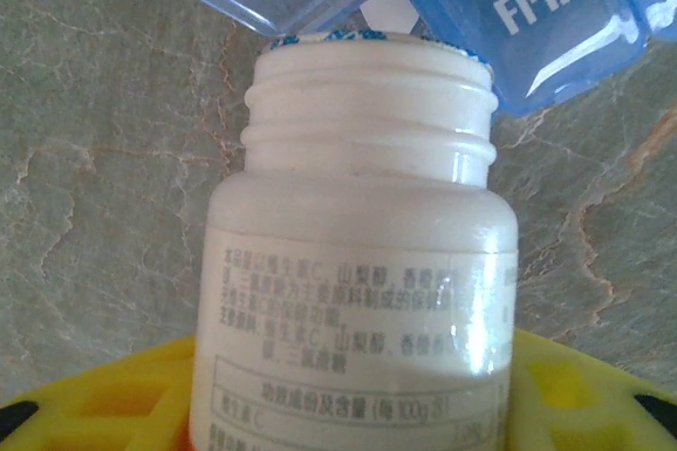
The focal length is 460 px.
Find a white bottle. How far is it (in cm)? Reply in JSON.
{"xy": [357, 293], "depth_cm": 5.5}
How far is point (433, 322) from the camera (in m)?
0.057
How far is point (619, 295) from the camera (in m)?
0.156
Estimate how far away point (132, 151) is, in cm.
15.3
